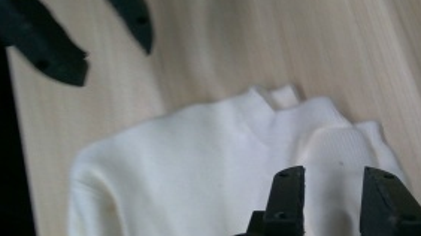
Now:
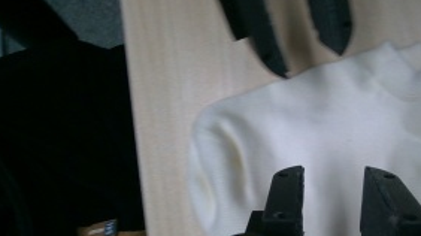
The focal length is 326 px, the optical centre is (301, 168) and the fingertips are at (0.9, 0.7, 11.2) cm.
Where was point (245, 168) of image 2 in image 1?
[121, 216]
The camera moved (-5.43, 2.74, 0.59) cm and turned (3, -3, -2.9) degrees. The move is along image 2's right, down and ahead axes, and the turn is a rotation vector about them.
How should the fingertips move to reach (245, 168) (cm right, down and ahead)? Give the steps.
Match in image 1: (121, 216)
Lens distortion: small
Corrected for the turn = (121, 216) rotated by (-3, 3, 2.9) degrees = (139, 223)
Disparity in x = 139 - 245 = -106 px
Pixels from centre = 139 - 301 = -162 px
Depth = (focal length * move right - pixels from centre * move ahead) / disparity = (326 * (-5.43) - (-162) * 0.59) / (-106) = (-1770.18 - (-95.58)) / (-106) = -1674.6 / (-106) = 15.8 cm
Right of the camera = (x - centre x) * depth / focal length = (245 - 301) * 15.8 / 326 = -2.7 cm
Down from the camera = (y - centre y) * depth / focal length = (168 - 168) * 15.8 / 326 = 0.0 cm
Offset = (right, down, depth) - fingertips = (-2.7, 0.0, 15.8) - (0.9, 0.7, 11.2) = (-3.6, -0.7, 4.6) cm
Between the fingers? no
